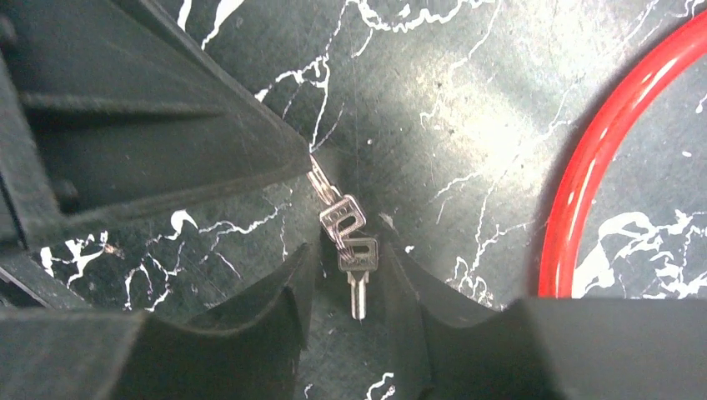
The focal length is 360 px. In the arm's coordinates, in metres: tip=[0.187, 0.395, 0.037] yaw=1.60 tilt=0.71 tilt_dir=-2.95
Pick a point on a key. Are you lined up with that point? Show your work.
Key: pixel (362, 264)
Where the gripper would land if lowered straight down: (341, 235)
Offset right in the picture ≈ 0.010 m
Offset up in the picture ≈ -0.014 m
Picture right, in the arm's axes = (cos(yaw), sin(yaw)) = (cos(1.60), sin(1.60)) = (-0.029, 1.000)
Picture up, in the arm's axes = (-sin(yaw), cos(yaw)) = (-1.000, -0.029)
Move = offset right * picture right + offset up * picture up = 0.010 * (-0.029, 1.000) + (-0.014) * (-1.000, -0.029) = (0.014, 0.010) m
Target = tip + move = (0.187, 0.395) + (0.014, 0.010) = (0.201, 0.405) m
Distance to move = sqrt(0.014^2 + 0.010^2) = 0.017 m
Lined up (within 0.02 m)? 0.017 < 0.02, so yes
